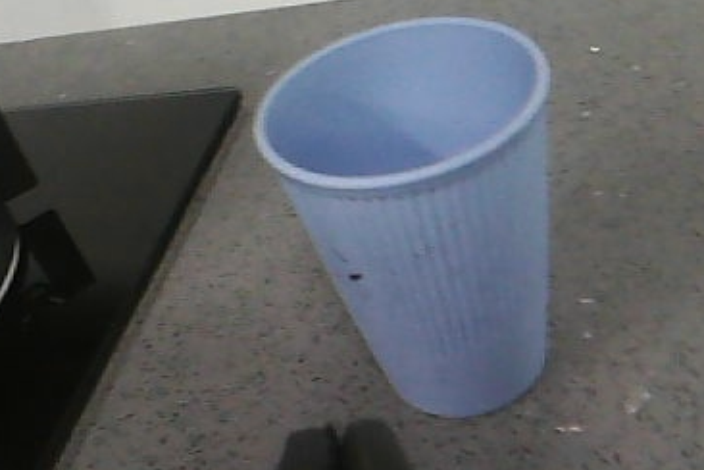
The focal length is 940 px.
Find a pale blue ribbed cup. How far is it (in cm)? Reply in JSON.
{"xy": [404, 135], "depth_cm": 30.7}
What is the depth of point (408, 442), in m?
0.30
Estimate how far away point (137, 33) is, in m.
0.61
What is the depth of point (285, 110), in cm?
27.9
